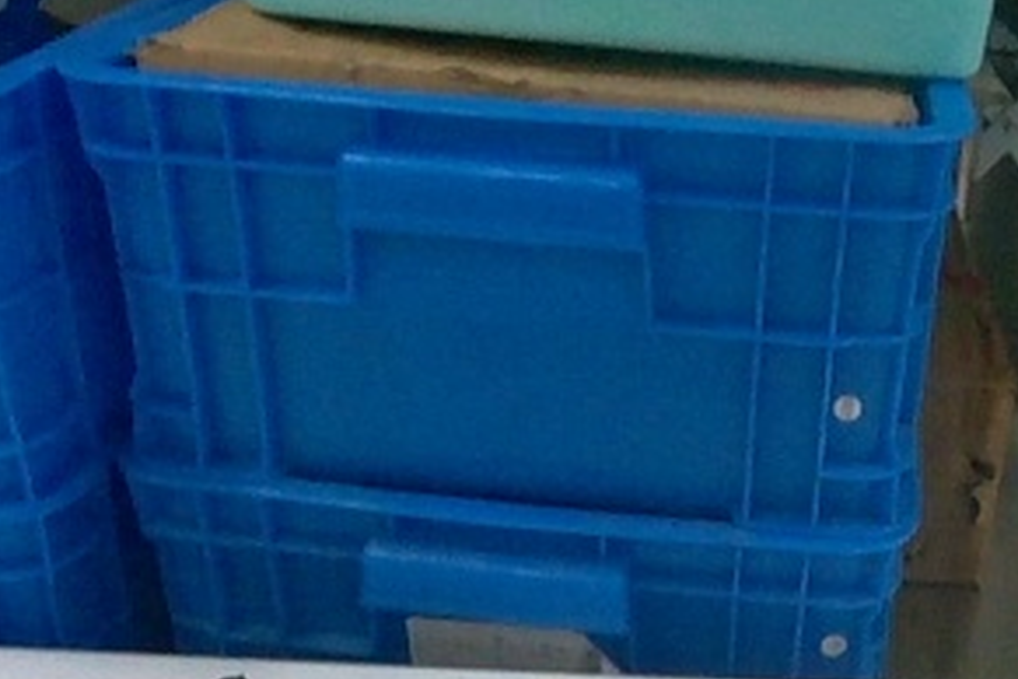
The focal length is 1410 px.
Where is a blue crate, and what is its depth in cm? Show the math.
Pixel: (274, 565)
Edges: (159, 557), (891, 614)
Apparent span = sqrt((891 - 159)^2 + (614 - 557)^2) = 734 px
True span: about 29.8 cm
Distance = focal length * true span / apparent span = 1410 * 29.8 / 734 = 57.2 cm
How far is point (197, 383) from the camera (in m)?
0.53
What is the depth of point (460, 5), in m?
0.54
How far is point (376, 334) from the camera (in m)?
0.52
